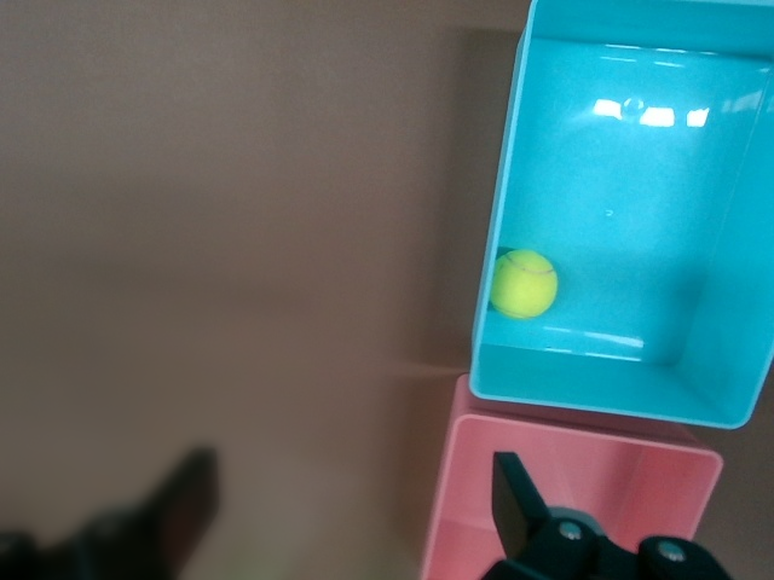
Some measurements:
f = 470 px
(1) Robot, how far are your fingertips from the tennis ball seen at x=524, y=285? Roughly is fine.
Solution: My estimate: 31 cm.
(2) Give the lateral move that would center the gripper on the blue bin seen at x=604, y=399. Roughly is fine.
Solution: 21 cm to the right to line up with the blue bin seen at x=604, y=399.
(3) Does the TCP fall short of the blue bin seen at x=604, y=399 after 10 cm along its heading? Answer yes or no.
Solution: yes
